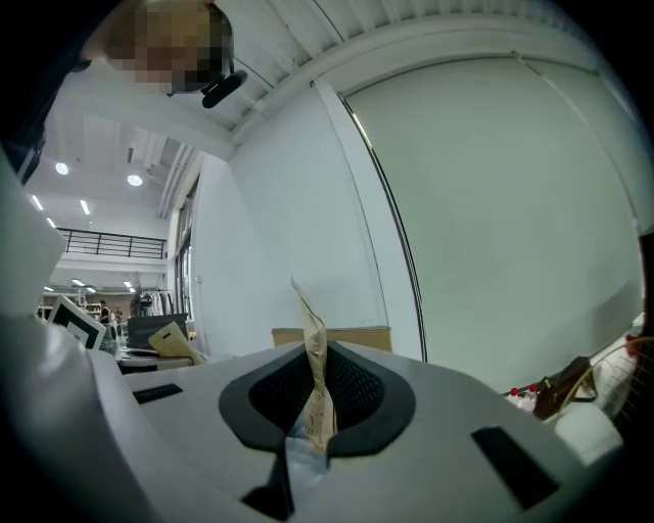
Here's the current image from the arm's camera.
Is the point at (202, 303) more in the foreground than the point at (302, 207)? True or false?
Answer:
False.
Given the point at (262, 130) and the point at (299, 161), return the one closer to the camera.
Answer:
The point at (299, 161).
Give me the depth of the point at (424, 273). Measure in cm.
Answer:
54.5 cm.
Which of these is closer to the viewer: the point at (230, 164) or the point at (252, 170)?
Answer:
The point at (252, 170).
How distant is the point at (299, 161) from the point at (424, 273) (cm)?
Answer:
87.8 cm.
